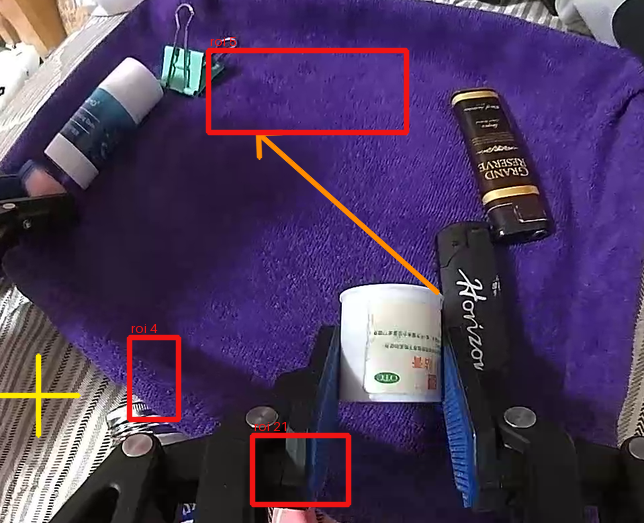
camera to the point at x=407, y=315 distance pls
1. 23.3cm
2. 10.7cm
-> 2.
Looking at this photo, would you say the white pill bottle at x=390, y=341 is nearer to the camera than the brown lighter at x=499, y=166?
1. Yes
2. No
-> 1.
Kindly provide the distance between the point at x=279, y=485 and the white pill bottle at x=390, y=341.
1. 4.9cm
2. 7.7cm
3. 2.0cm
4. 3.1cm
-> 1.
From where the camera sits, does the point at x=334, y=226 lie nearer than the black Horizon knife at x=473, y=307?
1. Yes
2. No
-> 2.
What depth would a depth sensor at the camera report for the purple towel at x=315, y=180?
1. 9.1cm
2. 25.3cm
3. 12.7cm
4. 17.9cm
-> 4.
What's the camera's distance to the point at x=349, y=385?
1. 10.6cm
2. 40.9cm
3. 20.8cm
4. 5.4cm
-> 1.
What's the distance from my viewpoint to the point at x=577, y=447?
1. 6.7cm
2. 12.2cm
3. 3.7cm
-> 1.
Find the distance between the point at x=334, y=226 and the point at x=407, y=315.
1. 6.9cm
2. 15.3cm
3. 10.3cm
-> 1.
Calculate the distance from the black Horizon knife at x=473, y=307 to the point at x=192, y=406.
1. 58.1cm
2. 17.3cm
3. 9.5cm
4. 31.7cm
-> 3.
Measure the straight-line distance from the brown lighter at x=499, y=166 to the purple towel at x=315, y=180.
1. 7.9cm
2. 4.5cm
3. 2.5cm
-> 1.
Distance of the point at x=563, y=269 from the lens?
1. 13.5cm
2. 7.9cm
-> 1.
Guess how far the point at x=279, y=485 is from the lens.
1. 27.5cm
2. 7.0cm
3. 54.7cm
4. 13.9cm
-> 2.
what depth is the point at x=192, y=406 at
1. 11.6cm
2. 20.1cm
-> 1.
